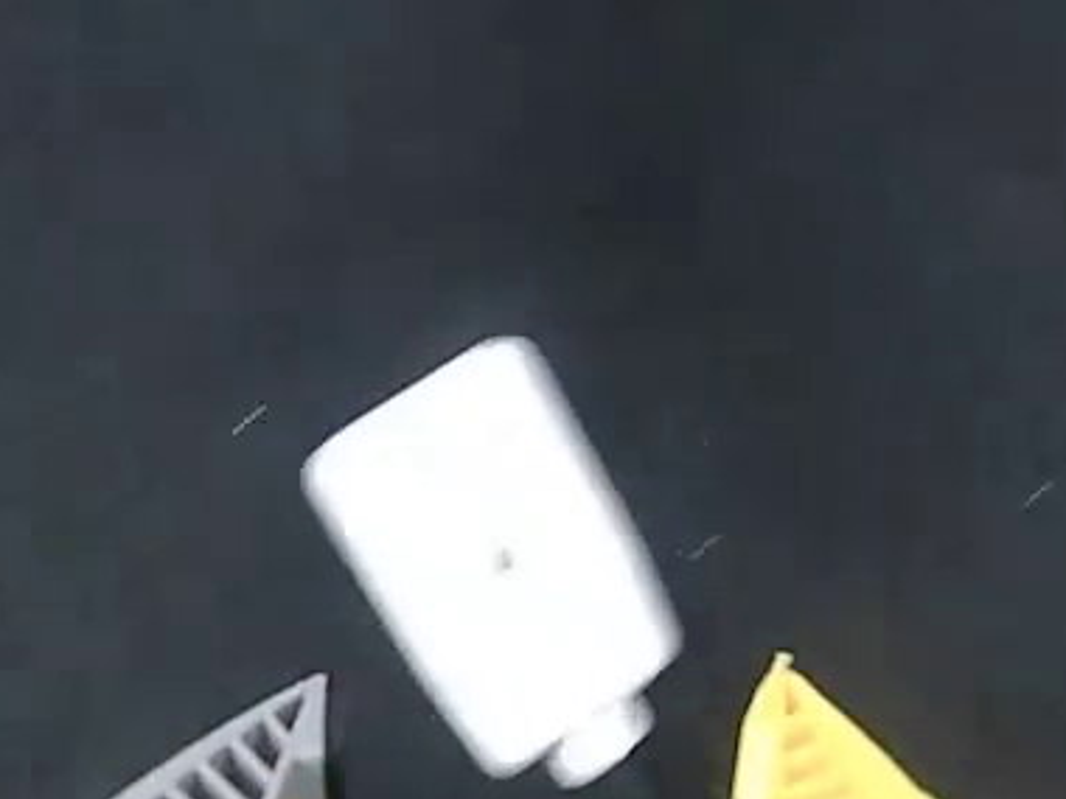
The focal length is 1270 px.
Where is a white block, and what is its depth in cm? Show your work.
Pixel: (492, 548)
Edge pixels: (396, 646), (626, 507)
Size in pixels = sqrt((626 - 396)^2 + (646 - 507)^2) = 269 px
Actual size ≈ 3.9 cm
Distance from the camera = focal length * actual size / size in pixels = 1270 * 3.9 / 269 = 18.4 cm
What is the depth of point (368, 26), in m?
0.19
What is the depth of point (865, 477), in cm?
19.0
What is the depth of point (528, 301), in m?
0.19
